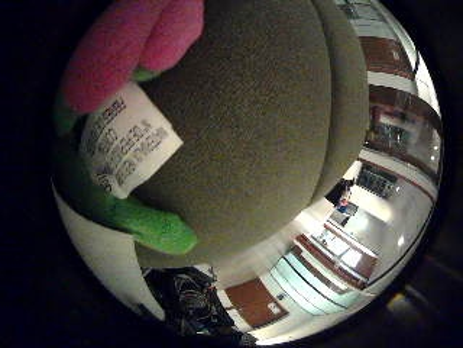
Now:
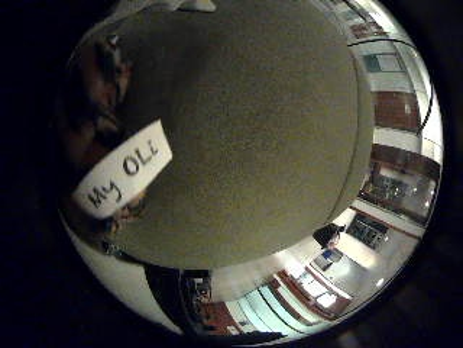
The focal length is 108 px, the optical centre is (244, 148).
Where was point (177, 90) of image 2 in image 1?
moved
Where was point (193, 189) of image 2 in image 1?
moved
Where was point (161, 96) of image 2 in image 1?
moved
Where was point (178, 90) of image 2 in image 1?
moved
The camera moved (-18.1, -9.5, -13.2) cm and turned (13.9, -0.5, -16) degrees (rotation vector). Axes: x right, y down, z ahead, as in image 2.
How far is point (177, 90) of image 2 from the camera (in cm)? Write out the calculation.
In image 1: it moved, so can't triangulate
Depth: about 6.9 cm
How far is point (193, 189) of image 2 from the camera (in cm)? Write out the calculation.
In image 1: it moved, so can't triangulate
Depth: about 8.9 cm
